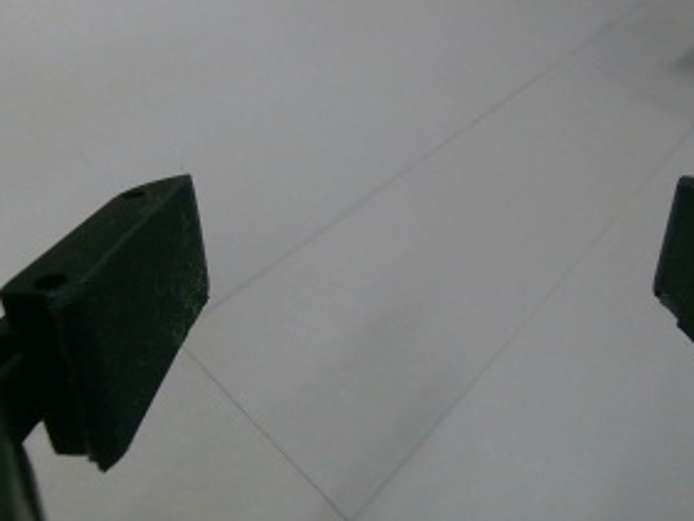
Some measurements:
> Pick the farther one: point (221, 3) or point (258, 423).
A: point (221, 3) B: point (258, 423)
A
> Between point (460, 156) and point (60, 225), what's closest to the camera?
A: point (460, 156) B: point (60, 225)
B
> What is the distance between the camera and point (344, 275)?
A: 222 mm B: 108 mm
A
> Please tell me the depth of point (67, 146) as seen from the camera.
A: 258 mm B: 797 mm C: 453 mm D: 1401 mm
A
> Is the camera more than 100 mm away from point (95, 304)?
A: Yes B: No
B
